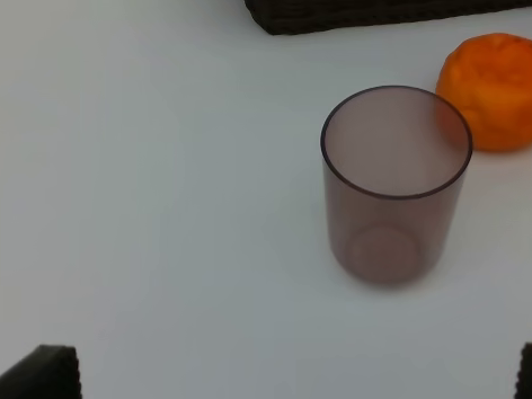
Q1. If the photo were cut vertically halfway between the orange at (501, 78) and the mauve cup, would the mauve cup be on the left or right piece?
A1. left

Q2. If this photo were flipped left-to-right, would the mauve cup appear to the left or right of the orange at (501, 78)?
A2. right

